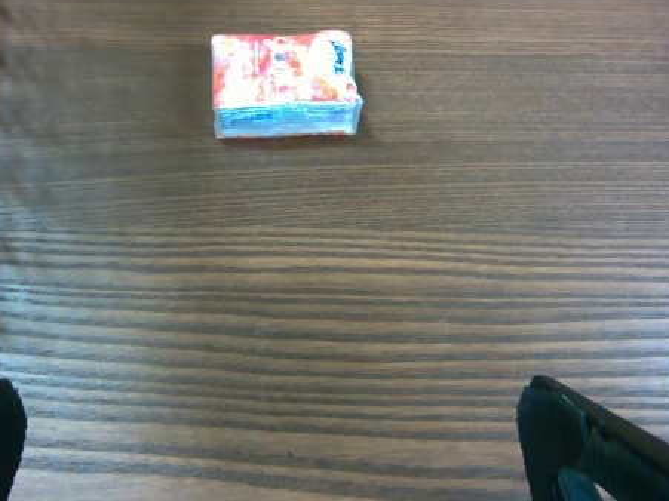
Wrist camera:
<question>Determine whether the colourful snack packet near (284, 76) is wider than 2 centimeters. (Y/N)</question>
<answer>Y</answer>
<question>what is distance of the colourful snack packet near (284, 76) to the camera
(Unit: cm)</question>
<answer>Roughly 23.8 centimeters.</answer>
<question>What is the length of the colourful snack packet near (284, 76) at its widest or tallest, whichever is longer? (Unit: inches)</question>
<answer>Approximately 2.7 inches.</answer>
